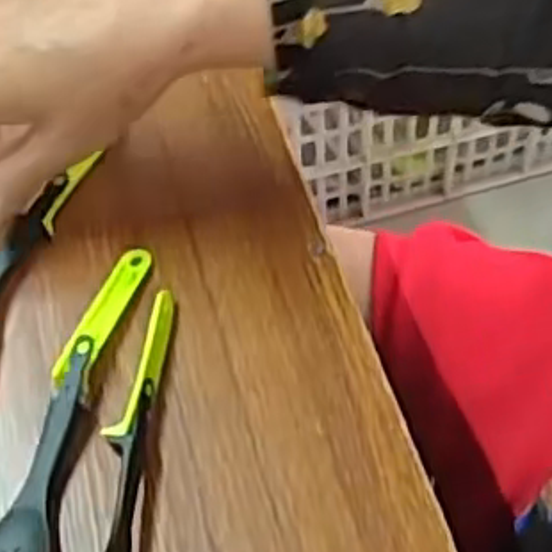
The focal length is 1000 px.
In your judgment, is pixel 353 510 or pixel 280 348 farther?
pixel 280 348

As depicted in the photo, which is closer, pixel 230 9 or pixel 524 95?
pixel 230 9

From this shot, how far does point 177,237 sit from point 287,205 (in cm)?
5.9

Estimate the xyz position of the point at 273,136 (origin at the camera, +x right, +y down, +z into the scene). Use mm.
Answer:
(-1, -75, 534)

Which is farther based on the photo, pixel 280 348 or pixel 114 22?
pixel 280 348

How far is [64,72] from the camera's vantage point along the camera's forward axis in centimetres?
41.2

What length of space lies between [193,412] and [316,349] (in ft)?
0.200

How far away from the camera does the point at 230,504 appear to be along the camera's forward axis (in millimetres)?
419

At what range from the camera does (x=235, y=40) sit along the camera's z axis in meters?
0.411

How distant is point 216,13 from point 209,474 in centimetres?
19.1

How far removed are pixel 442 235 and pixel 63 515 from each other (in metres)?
0.310

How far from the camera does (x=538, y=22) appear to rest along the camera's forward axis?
420mm

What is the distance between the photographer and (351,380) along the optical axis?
445mm

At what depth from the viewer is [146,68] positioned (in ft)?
1.360

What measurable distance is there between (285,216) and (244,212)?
0.068 feet

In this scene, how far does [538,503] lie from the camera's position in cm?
51.2

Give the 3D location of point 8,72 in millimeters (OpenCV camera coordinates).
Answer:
(-109, -83, 412)

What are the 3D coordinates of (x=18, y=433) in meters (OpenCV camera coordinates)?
(-0.111, 0.068, 0.446)

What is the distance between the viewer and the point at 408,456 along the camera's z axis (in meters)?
0.421

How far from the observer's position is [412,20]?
418 mm

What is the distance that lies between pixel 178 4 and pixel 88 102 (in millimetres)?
56
